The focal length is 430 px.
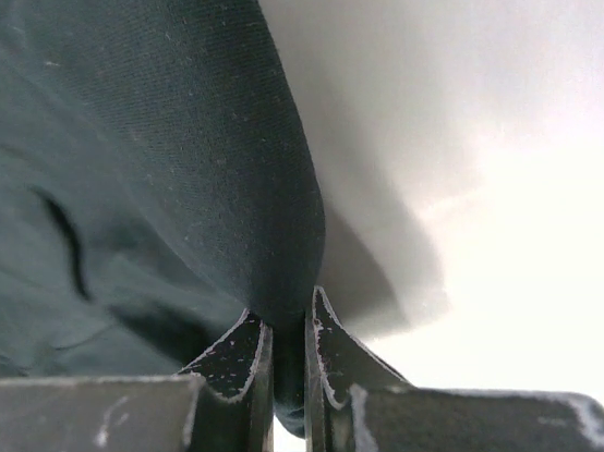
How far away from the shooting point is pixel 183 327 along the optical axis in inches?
11.06

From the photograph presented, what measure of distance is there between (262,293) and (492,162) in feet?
0.337

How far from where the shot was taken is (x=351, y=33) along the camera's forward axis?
0.151 metres

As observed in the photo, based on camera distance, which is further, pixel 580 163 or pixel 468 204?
pixel 468 204

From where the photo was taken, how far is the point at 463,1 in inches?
5.35

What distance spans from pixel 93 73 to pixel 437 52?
0.408 feet

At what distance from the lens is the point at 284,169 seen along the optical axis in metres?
0.130

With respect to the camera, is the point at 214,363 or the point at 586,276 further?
the point at 586,276

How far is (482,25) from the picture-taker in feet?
0.454

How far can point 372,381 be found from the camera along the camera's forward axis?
75mm

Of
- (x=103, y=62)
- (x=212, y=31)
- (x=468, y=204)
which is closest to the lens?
(x=212, y=31)

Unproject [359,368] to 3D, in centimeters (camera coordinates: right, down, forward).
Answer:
(1.1, 2.7, 8.0)

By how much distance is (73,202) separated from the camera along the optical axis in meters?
0.240

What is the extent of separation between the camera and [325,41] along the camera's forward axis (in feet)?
0.509

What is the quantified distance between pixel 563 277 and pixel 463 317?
50 millimetres

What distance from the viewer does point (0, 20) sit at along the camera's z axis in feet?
0.579

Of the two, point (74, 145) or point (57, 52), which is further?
point (74, 145)

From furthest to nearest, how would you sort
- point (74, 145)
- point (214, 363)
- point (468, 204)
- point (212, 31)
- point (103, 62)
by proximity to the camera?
point (74, 145), point (468, 204), point (103, 62), point (212, 31), point (214, 363)

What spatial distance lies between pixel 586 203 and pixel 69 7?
0.204 m

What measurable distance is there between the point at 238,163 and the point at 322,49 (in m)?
0.060

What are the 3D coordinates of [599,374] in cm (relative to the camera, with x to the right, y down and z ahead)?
(14.8, 7.4, 20.8)

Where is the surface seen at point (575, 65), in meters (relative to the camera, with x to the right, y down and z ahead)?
(0.088, -0.052, 0.137)

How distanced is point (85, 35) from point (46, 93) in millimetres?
50
